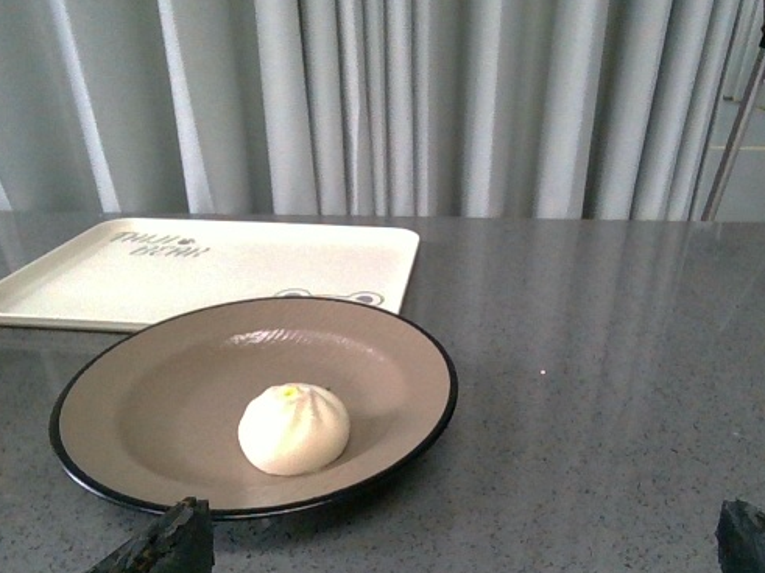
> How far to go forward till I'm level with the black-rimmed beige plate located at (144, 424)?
220 millimeters
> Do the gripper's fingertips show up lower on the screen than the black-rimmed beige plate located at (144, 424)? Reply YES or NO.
YES
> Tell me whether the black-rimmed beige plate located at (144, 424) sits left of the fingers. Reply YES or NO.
YES
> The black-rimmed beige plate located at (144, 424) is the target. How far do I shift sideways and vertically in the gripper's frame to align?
left 158 millimeters, down 133 millimeters
